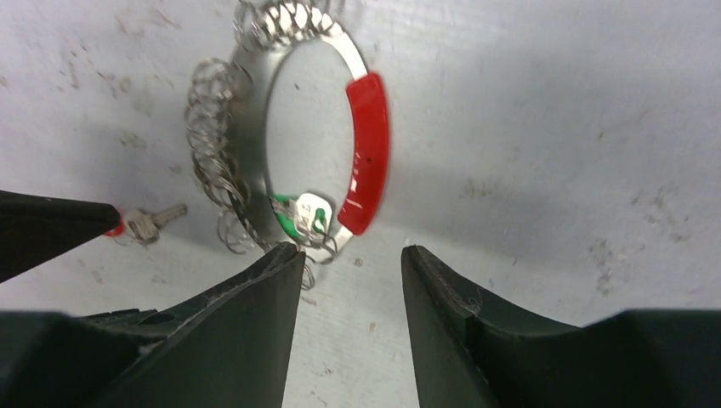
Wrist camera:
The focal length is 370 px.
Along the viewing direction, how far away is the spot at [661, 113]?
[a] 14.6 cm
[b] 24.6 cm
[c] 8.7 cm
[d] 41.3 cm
a
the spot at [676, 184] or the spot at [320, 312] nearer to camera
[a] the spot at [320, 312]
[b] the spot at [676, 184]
b
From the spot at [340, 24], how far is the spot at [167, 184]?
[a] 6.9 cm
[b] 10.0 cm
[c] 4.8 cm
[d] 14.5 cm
d
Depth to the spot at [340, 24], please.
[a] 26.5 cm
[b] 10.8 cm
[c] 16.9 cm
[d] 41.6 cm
c
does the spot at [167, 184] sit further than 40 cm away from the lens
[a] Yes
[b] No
b
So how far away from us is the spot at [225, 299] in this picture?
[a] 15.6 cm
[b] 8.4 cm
b
